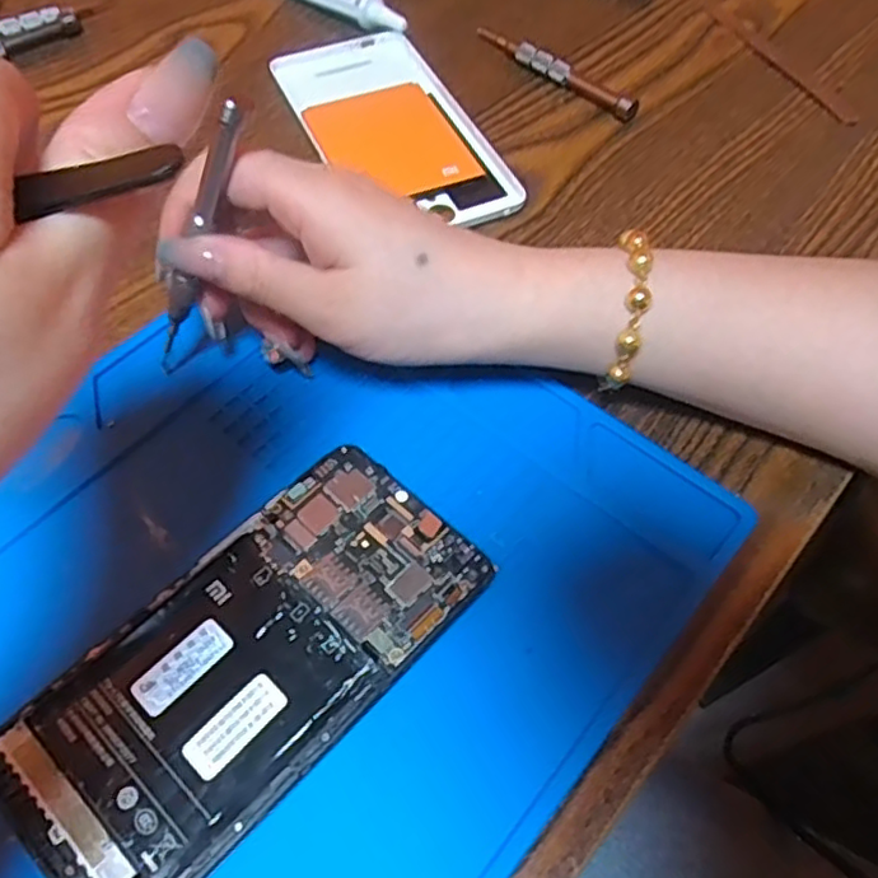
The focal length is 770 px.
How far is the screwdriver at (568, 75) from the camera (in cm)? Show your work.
Opposite edges: (478, 29), (635, 115)
True size parallel to the image plane ~ 9.4 cm
Size in the image = sqrt((635 - 478)**2 + (115 - 29)**2) = 179 px
Distance from the camera = focal length * true size / size in the image = 770 * 9.4 / 179 = 40.4 cm
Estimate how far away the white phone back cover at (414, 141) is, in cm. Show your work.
Opposite edges: (329, 44), (472, 227)
True size parallel to the image plane ~ 11.4 cm
Size in the image = sqrt((472 - 329)**2 + (227 - 44)**2) = 232 px
Distance from the camera = focal length * true size / size in the image = 770 * 11.4 / 232 = 37.8 cm
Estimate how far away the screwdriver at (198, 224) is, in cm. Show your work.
Opposite edges: (231, 97), (165, 369)
True size parallel to the image plane ~ 9.5 cm
Size in the image = sqrt((231 - 165)**2 + (369 - 97)**2) = 280 px
Distance from the camera = focal length * true size / size in the image = 770 * 9.5 / 280 = 26.1 cm
